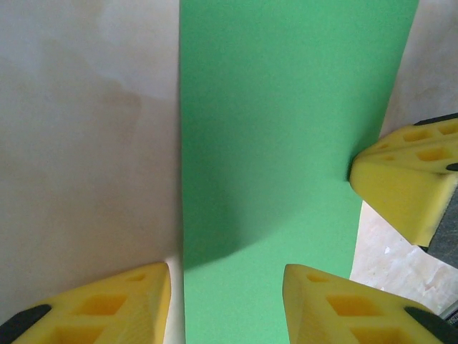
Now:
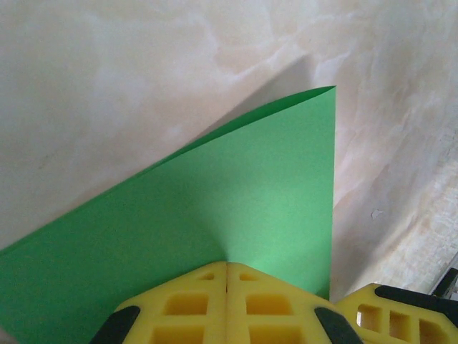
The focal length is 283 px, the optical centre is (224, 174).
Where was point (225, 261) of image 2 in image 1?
moved
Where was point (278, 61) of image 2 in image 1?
out of view
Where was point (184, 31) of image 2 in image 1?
out of view
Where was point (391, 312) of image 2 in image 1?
out of view
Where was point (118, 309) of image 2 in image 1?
on the gripper
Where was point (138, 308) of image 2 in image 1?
on the gripper
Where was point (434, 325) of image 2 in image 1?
out of view
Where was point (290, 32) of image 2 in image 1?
out of view
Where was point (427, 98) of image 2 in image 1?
out of view
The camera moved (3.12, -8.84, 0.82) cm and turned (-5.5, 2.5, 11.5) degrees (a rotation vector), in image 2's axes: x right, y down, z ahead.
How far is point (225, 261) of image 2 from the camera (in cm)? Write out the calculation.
In image 1: it moved, so can't triangulate
Depth by eye ~ 9.1 cm
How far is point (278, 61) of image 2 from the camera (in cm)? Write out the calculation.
In image 1: out of view, so can't triangulate
Depth by eye ~ 8.1 cm
